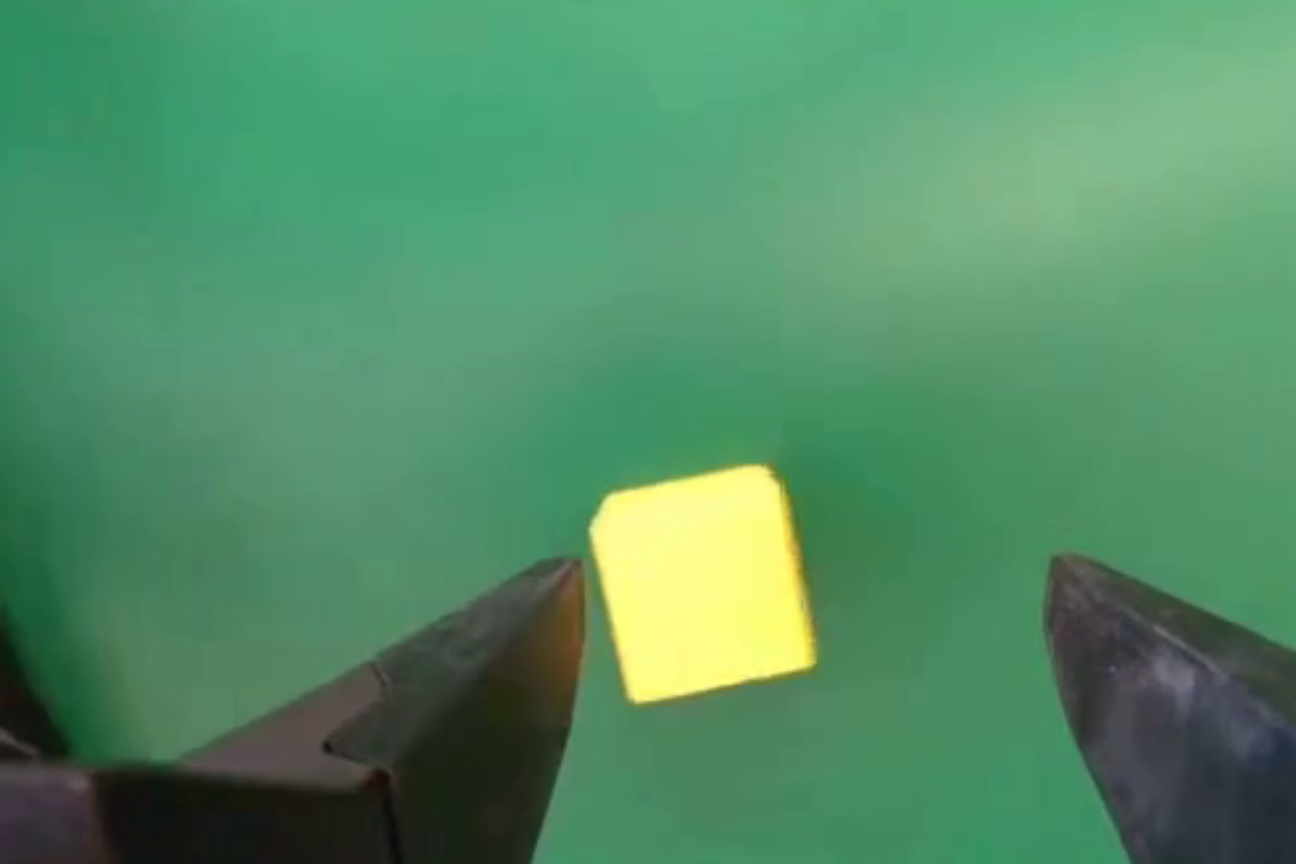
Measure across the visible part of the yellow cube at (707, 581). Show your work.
Physical size ≈ 3.4 cm
Opposite edges: (604, 603), (802, 562)
Apparent size = √((802 − 604)² + (603 − 562)²) = 202 px
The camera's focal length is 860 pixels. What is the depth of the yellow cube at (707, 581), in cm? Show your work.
Distance = focal length × physical size ÷ apparent size = 860 × 3.4 ÷ 202 = 14.5 cm
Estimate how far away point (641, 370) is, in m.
0.164
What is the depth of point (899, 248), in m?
0.164
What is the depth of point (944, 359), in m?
0.168
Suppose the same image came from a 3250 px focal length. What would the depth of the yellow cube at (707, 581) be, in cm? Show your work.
Distance = focal length × physical size ÷ apparent size = 3250 × 3.4 ÷ 202 = 54.7 cm
